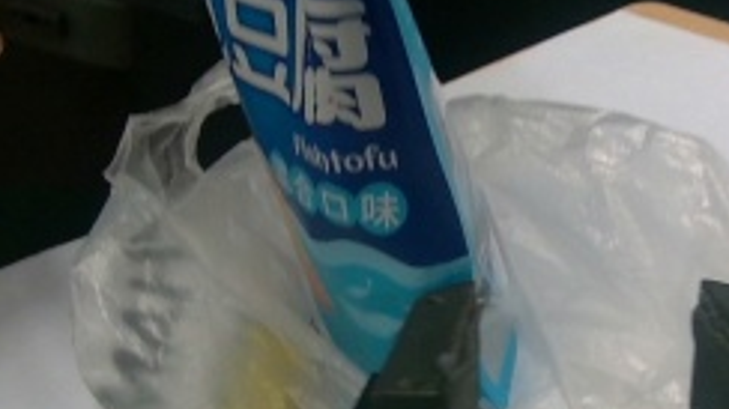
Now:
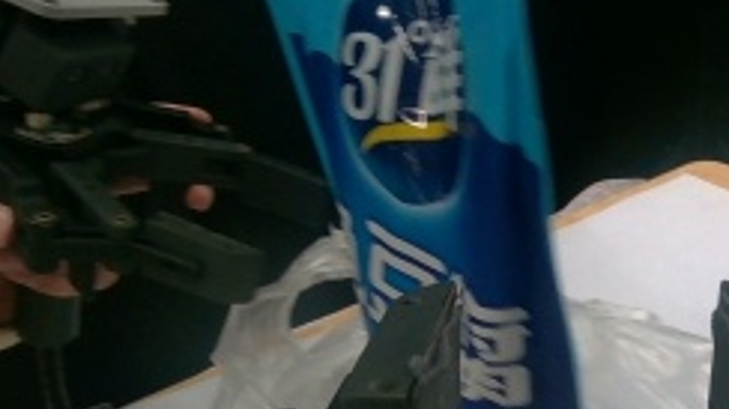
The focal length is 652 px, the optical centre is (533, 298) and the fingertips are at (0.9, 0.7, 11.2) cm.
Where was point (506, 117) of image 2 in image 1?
out of view
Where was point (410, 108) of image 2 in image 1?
out of view
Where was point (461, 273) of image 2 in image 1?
out of view
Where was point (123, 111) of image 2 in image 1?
out of view
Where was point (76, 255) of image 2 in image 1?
out of view
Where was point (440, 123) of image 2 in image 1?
out of view
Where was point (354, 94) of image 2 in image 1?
out of view
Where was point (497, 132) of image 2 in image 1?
out of view
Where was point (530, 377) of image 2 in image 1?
[380, 89]
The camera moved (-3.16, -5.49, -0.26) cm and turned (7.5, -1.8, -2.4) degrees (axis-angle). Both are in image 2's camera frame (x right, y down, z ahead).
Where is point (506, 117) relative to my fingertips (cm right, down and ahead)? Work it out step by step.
Match in image 1: out of view, so can't triangulate
Estimated depth ≈ 14.9 cm
Right of the camera = (x - centre x) * depth / focal length = (506 - 533) * 14.9 / 652 = -0.6 cm
Down from the camera = (y - centre y) * depth / focal length = (117 - 298) * 14.9 / 652 = -4.1 cm
Offset = (right, down, depth) - fingertips = (-0.6, -4.1, 14.9) - (0.9, 0.7, 11.2) = (-1.5, -4.8, 3.7) cm
Between the fingers? no
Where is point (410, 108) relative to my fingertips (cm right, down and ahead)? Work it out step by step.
Match in image 1: out of view, so can't triangulate
Estimated depth ≈ 17.1 cm
Right of the camera = (x - centre x) * depth / focal length = (410 - 533) * 17.1 / 652 = -3.2 cm
Down from the camera = (y - centre y) * depth / focal length = (108 - 298) * 17.1 / 652 = -5.0 cm
Offset = (right, down, depth) - fingertips = (-3.2, -5.0, 17.1) - (0.9, 0.7, 11.2) = (-4.1, -5.7, 5.9) cm
Between the fingers? no
